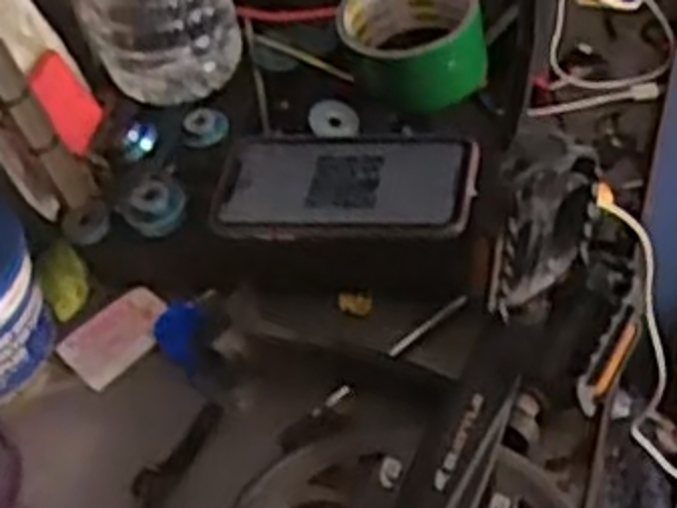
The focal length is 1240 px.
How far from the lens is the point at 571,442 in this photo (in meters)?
0.651

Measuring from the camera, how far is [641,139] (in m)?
0.799

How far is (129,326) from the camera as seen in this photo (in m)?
0.747

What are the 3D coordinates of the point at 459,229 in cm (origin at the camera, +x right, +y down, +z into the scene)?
(6.7, -1.3, 68.2)

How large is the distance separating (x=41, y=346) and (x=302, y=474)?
0.663 ft

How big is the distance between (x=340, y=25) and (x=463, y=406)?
26.0 centimetres

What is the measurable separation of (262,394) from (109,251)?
0.130 meters

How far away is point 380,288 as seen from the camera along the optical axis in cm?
72.6

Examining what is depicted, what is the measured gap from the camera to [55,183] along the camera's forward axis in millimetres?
720

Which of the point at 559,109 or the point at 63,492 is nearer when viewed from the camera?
the point at 63,492

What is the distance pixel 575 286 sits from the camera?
68.5 centimetres

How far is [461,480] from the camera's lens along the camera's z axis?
23.45 inches

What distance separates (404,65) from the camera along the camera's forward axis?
2.442 ft

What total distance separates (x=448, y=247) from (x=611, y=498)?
64.2 cm

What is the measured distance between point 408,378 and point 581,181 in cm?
13.6

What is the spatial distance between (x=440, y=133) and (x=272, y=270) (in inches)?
5.09

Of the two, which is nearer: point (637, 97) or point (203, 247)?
point (203, 247)

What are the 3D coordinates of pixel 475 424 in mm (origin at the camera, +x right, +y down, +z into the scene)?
(68, 85, 613)

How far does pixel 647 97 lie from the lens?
2.695 feet

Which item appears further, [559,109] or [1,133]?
[559,109]

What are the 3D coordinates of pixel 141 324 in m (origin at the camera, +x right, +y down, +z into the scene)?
(-0.117, 0.042, 0.747)
